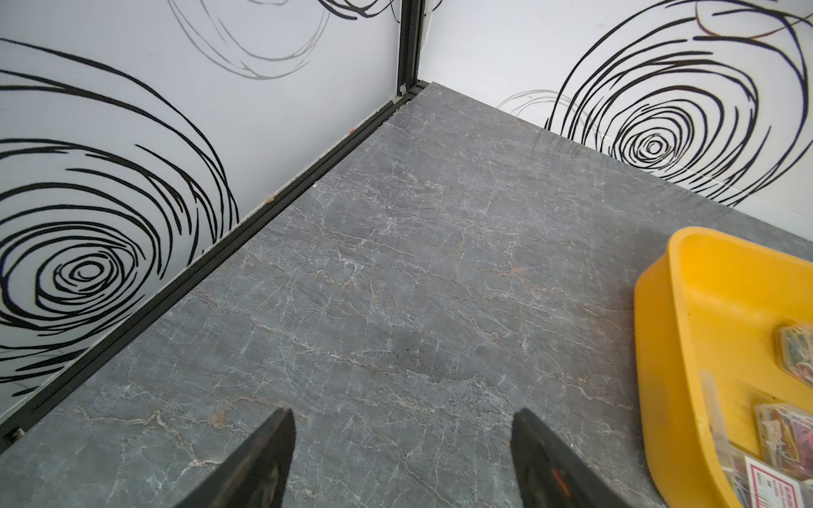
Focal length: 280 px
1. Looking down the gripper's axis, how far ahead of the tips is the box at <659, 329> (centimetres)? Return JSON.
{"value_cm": 12.3}
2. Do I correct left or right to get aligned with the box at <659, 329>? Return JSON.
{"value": "right"}
